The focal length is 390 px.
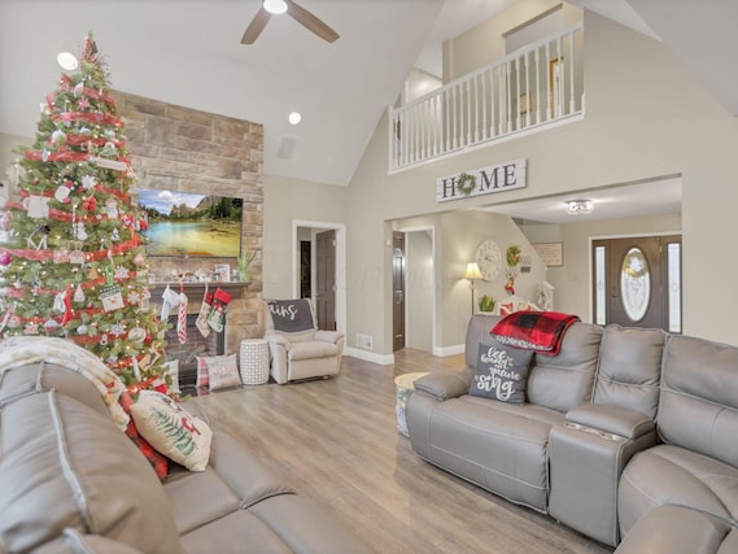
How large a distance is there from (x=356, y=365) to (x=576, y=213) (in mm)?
4307

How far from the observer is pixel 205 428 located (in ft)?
6.30

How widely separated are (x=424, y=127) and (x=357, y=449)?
4.28m

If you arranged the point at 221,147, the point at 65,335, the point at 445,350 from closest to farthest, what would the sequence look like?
the point at 65,335 → the point at 221,147 → the point at 445,350

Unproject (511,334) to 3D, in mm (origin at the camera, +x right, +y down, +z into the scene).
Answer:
(1001, 401, 2757)

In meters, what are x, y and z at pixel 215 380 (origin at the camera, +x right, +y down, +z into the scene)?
(-1.80, 1.23, 4.67)

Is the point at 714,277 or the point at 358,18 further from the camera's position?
the point at 358,18

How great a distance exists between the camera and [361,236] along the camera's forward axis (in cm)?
635

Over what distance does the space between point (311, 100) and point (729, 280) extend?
4886 mm

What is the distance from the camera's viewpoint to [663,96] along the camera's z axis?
312 centimetres

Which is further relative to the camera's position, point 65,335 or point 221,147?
point 221,147

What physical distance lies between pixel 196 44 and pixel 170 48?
276mm

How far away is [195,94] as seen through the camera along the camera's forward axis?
15.8 feet

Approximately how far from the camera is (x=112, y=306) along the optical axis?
2481 mm

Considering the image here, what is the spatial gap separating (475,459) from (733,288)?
90.6 inches

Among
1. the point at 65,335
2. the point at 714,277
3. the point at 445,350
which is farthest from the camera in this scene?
the point at 445,350

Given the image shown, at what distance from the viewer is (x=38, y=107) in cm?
419

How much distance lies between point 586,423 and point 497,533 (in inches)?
28.6

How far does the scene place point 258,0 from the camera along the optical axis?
4007mm

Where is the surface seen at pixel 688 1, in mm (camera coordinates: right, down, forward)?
(1537, -1324, 1888)

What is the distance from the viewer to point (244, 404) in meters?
4.10

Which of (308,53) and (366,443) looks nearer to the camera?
(366,443)

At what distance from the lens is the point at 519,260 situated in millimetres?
7628
